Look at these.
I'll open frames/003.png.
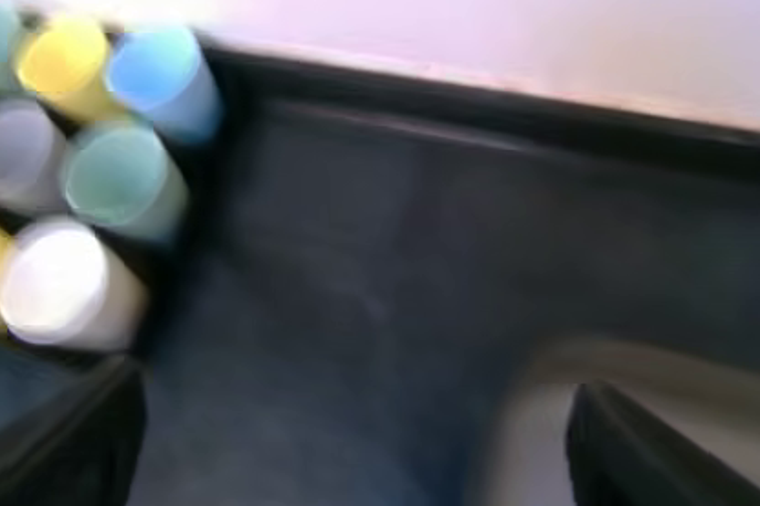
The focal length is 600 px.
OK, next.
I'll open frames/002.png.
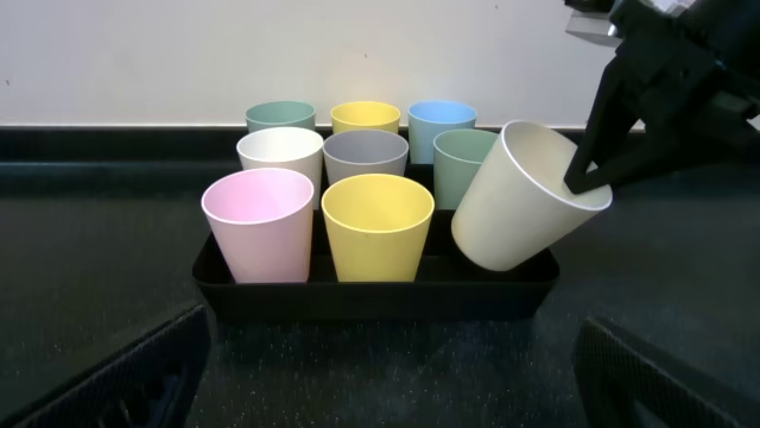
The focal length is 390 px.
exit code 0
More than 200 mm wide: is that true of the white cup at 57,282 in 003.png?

No

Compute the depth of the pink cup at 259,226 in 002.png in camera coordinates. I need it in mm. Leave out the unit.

237

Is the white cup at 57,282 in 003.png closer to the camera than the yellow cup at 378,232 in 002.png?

No

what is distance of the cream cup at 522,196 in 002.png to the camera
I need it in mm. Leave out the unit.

217

